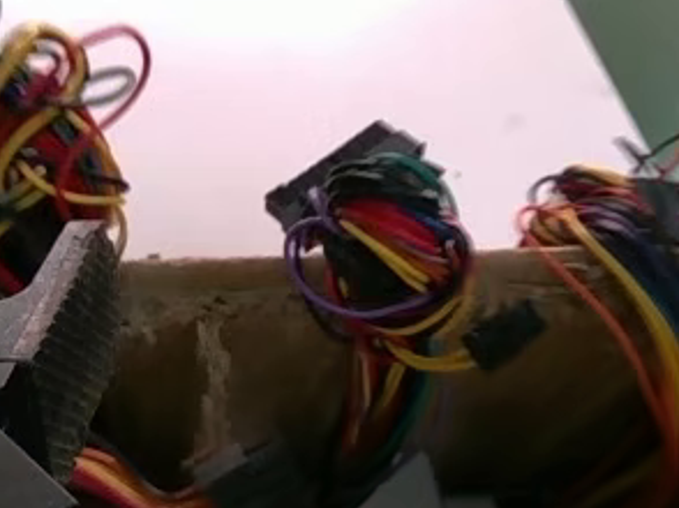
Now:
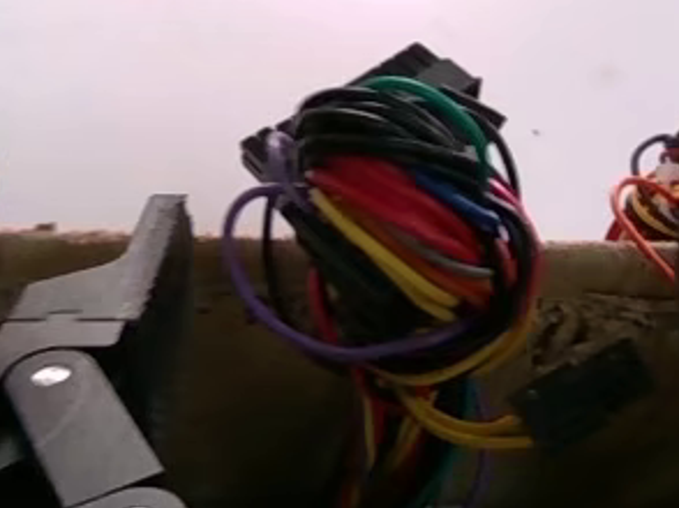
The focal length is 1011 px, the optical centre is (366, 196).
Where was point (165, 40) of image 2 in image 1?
[139, 111]
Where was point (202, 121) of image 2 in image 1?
[177, 179]
